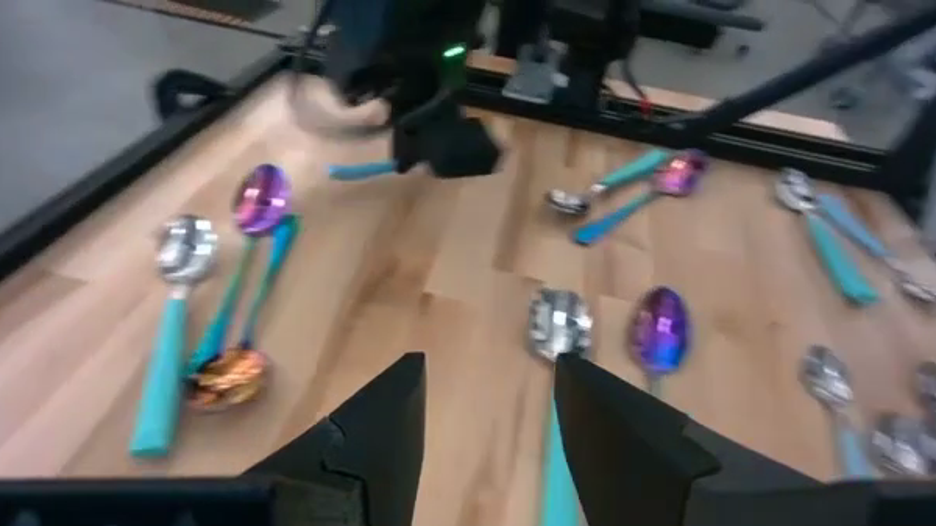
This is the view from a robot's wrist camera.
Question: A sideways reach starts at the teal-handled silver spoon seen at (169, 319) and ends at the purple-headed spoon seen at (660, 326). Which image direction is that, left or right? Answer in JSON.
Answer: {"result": "right"}

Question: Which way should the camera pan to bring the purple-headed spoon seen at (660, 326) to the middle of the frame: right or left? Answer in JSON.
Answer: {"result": "right"}

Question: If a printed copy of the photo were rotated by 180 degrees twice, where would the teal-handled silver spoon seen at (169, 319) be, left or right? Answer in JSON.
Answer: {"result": "left"}

